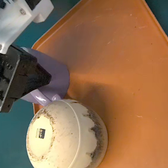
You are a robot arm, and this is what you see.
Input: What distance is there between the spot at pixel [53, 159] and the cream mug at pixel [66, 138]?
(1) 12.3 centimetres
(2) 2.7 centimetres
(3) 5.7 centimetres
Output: 2
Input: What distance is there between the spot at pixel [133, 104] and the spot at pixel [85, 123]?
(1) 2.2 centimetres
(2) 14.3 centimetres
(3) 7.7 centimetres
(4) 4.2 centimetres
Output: 3
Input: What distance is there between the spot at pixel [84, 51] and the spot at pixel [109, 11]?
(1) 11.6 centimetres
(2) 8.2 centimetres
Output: 2
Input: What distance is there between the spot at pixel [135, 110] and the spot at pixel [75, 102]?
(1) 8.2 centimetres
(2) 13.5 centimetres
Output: 1
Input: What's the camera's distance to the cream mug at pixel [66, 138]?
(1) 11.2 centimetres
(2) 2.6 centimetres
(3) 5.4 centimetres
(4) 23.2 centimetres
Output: 4
